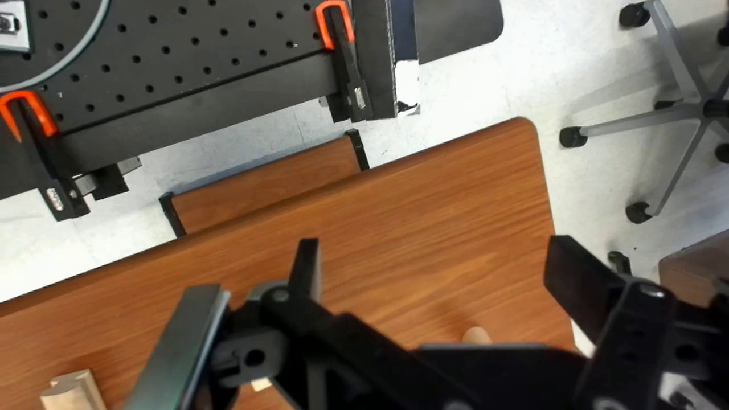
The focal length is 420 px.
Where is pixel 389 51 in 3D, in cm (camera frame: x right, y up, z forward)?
(2.3, 14.6, 39.4)

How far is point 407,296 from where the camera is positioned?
43.3cm

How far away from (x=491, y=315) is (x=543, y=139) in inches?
37.83

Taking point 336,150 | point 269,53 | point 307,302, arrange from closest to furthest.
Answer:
point 307,302, point 269,53, point 336,150

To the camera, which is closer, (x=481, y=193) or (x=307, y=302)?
(x=307, y=302)

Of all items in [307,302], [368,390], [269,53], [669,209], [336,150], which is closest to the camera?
[368,390]

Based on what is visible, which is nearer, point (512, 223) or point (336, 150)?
point (512, 223)

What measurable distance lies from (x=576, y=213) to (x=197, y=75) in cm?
131.2

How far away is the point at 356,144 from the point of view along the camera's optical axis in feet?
3.62

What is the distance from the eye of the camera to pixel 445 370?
8.7 centimetres

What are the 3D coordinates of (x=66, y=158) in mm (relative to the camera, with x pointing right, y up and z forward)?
(-256, 41, 360)

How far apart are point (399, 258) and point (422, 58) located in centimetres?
20.4

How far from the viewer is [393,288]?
1.399 feet

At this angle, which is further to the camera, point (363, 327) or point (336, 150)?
point (336, 150)

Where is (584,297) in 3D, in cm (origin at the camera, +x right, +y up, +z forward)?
(7.1, -2.9, 13.5)

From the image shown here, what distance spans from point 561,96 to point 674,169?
17.61 inches

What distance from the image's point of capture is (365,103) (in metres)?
0.38

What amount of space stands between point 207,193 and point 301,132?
0.940 feet

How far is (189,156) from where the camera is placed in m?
1.07

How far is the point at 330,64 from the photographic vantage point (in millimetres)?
389

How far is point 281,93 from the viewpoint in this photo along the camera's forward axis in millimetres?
385

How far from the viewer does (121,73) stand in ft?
1.15

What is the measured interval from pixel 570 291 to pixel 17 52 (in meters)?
0.42
